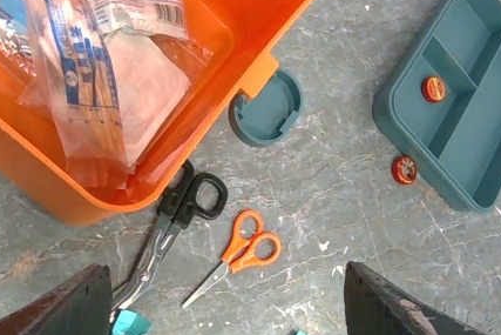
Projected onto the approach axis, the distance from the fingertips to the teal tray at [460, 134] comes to 299 mm.
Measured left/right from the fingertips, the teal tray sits 234 mm right.
